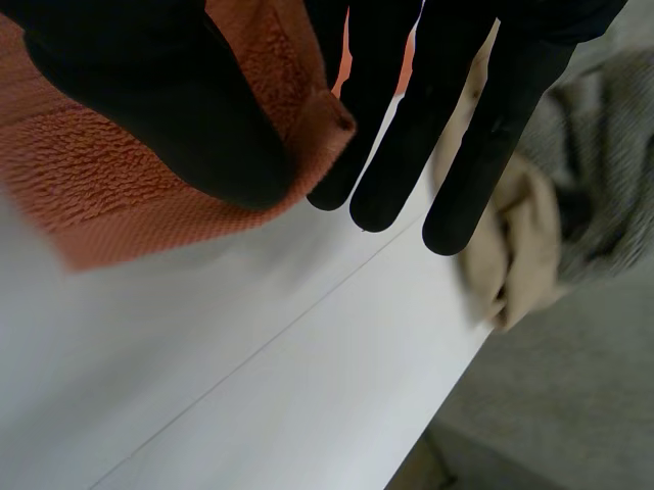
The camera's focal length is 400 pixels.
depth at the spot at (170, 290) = 0.173 m
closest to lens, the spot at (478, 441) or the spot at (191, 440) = The spot at (191, 440)
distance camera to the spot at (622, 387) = 0.787 m
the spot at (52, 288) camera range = 0.147 m
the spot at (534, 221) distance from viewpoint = 0.280 m
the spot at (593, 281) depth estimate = 0.264 m
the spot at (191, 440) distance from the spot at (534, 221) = 0.252 m
